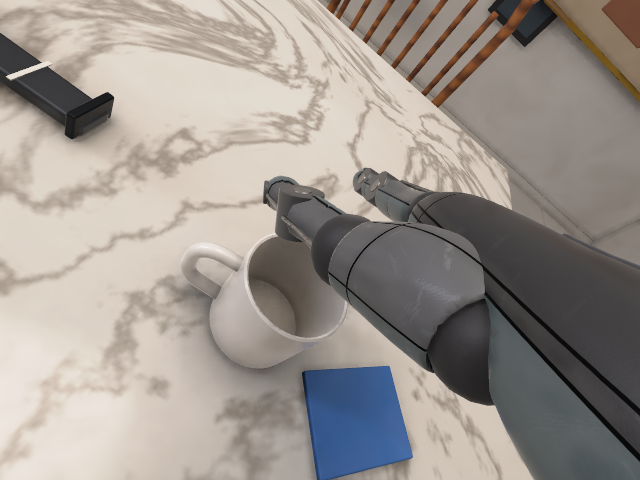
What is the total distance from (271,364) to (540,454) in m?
0.243

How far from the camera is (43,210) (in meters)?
0.266

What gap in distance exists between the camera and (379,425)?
32.1 cm

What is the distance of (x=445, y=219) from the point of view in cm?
11.3

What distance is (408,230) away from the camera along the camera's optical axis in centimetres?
10.4

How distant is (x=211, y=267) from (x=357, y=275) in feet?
0.773

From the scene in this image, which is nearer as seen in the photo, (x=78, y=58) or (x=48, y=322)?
(x=48, y=322)

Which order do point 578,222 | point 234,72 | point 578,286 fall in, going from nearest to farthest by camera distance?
point 578,286, point 234,72, point 578,222

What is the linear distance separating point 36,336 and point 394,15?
9.818 feet

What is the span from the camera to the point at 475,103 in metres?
2.832

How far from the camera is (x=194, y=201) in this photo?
34.2 centimetres

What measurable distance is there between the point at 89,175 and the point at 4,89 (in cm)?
9.6

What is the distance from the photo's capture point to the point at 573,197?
307.6 centimetres

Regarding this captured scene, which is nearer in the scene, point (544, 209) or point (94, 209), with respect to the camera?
point (94, 209)

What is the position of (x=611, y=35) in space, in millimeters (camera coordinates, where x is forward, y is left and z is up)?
(2280, -1810, 1270)

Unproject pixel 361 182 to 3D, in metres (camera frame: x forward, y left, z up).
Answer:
(0.224, -0.025, 0.035)

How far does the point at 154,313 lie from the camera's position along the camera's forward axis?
272 millimetres

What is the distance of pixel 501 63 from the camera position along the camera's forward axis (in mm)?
2609

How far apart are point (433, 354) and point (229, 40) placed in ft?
1.784

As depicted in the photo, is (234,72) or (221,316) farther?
(234,72)

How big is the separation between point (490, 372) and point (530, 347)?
1.2 cm

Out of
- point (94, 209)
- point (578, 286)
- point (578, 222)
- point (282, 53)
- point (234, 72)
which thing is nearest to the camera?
point (578, 286)

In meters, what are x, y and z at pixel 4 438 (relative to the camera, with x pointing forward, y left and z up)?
(0.197, 0.169, -0.107)
